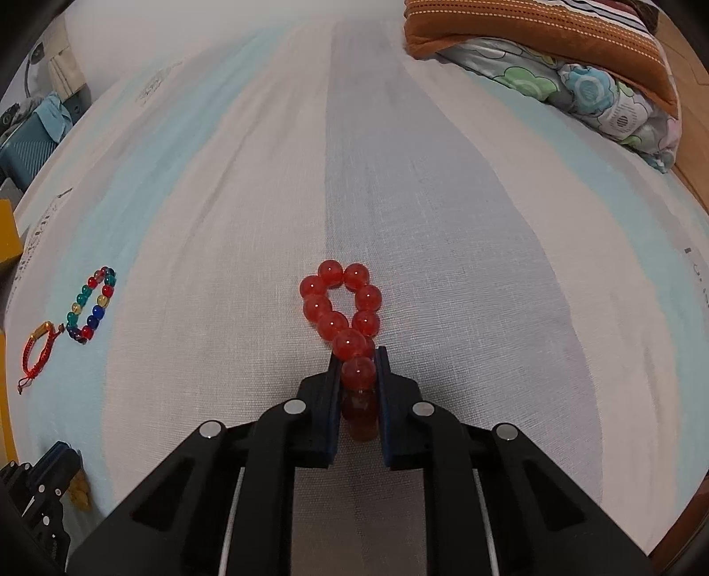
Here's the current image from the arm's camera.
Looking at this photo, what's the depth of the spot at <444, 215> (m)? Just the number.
0.18
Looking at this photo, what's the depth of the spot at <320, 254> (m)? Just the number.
0.16
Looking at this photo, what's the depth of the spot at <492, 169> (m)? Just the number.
0.21
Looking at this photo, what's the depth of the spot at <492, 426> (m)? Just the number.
0.11
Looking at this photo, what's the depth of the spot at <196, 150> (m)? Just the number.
0.24
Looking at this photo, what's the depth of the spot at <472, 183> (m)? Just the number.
0.20
